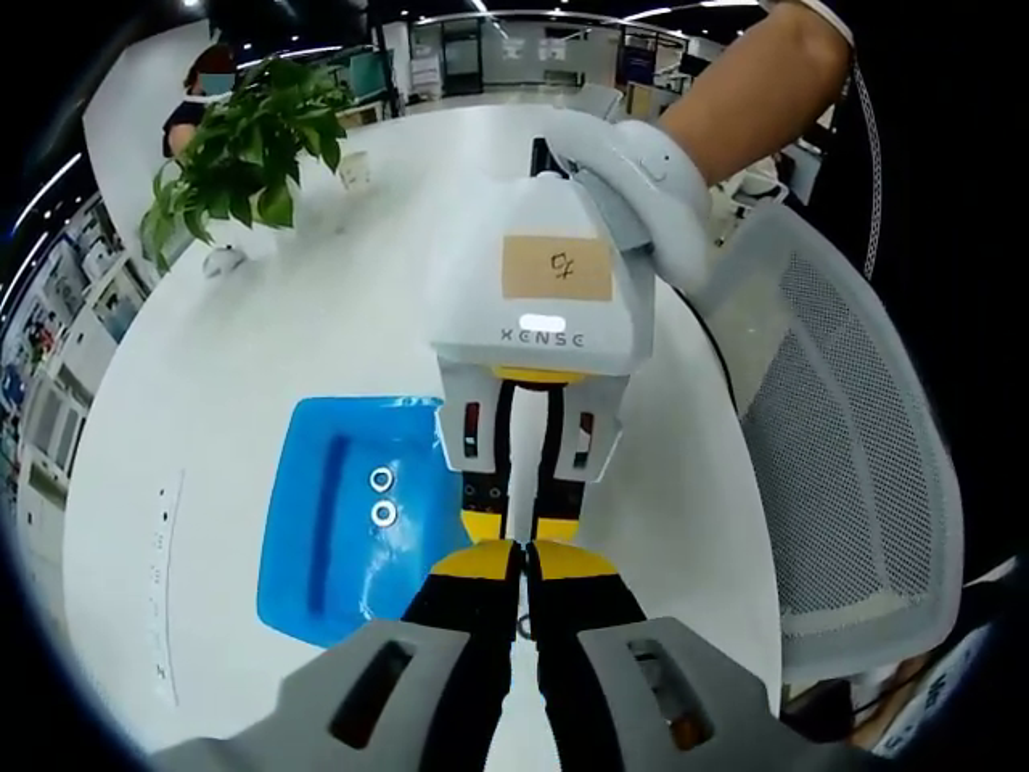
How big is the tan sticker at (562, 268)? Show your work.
True span: about 2.7 cm
Endpoints: (502, 267), (610, 269)
Span in the image = sqrt((610 - 502)^2 + (269 - 267)^2) = 108 px
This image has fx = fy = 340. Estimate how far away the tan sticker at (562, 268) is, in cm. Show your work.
Depth = focal length * true span / span in the image = 340 * 2.7 / 108 = 8.5 cm
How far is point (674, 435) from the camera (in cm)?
26.0
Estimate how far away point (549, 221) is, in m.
0.081
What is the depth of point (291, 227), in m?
0.371
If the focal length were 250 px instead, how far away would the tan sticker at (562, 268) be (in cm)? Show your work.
Depth = focal length * true span / span in the image = 250 * 2.7 / 108 = 6.2 cm
